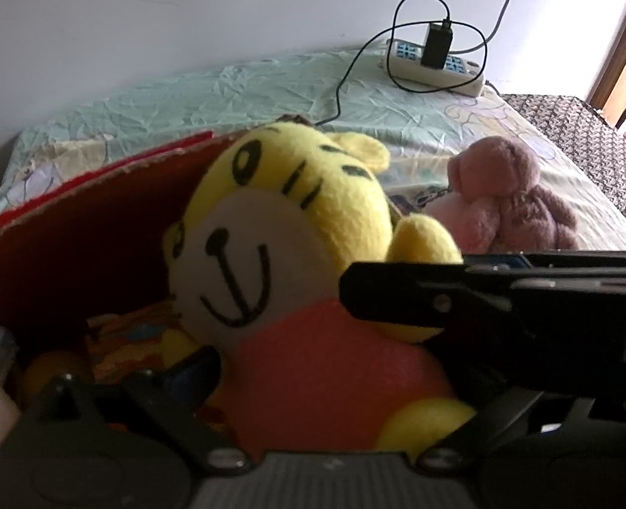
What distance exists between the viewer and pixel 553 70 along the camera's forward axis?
2.710ft

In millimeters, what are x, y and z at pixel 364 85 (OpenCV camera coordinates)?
(72, -244, 489)

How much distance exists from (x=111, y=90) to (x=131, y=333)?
432 mm

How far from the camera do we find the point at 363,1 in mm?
506

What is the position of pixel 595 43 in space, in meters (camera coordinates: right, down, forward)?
(0.908, -0.708, 0.784)

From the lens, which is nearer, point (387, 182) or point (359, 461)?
point (359, 461)

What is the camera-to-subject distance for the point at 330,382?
4.30 inches

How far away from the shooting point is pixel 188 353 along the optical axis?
0.15 m

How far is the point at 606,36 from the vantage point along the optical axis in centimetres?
77.2

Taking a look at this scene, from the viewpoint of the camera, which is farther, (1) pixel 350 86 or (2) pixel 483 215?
(1) pixel 350 86

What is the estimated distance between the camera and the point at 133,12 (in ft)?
1.24

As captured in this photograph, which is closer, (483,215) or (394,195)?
(483,215)

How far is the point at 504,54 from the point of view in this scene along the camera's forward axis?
717 mm

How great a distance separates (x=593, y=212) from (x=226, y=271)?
1.511 feet

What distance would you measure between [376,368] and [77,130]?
0.48 metres

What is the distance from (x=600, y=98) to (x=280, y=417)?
5.020ft

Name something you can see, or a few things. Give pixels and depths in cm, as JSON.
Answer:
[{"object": "red cardboard box", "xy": [54, 240], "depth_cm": 15.8}, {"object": "yellow tiger plush", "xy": [295, 250], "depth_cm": 12.3}]

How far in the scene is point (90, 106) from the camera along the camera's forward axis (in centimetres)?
43.0
